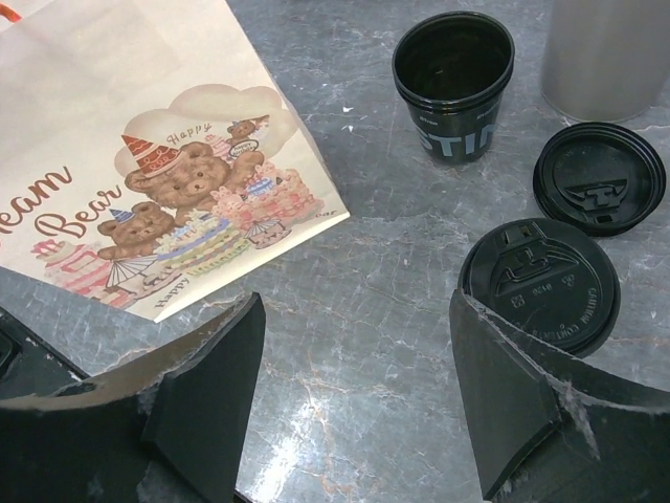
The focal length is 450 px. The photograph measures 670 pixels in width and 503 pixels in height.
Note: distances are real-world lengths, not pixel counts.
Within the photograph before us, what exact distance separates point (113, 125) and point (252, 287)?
0.679 ft

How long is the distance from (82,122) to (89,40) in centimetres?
4.6

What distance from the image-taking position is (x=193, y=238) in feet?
1.178

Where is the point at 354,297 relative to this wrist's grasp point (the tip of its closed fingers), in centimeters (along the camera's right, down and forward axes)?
(1.0, 2.2, 24.1)

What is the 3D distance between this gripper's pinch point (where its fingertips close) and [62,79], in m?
0.177

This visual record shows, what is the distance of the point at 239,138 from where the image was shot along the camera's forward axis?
28.8 centimetres

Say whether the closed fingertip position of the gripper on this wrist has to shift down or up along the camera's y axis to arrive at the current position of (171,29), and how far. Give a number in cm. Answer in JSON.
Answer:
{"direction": "up", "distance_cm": 12.0}

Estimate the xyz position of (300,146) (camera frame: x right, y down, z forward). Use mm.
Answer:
(-23, -73, 317)

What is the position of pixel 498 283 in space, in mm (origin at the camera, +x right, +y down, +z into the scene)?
(96, 19, 260)

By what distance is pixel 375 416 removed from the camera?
34.7 centimetres

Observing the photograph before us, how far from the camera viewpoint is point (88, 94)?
8.92 inches

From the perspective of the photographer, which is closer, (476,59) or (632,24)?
(632,24)

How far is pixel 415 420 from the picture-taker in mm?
338

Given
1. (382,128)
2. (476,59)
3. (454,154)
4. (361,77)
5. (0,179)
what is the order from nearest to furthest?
(0,179) < (476,59) < (454,154) < (382,128) < (361,77)

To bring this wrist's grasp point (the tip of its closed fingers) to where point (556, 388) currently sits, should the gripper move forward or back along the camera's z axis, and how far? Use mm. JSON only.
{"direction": "back", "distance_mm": 78}

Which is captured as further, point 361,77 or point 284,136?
point 361,77

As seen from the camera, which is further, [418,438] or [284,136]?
[418,438]

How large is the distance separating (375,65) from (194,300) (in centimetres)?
30.6

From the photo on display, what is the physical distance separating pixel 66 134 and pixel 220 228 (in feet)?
0.456

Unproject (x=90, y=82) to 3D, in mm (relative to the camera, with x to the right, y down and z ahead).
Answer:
(-116, -81, 222)

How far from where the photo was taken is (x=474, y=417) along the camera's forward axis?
4.56 inches

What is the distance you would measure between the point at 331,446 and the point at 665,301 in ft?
0.899

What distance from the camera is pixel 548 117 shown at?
1.324ft

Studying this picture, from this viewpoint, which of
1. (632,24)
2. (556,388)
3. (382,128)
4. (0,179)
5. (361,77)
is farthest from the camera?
(361,77)

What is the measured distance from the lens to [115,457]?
62 mm

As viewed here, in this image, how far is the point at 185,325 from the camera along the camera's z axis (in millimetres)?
427

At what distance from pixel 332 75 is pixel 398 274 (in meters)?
0.244
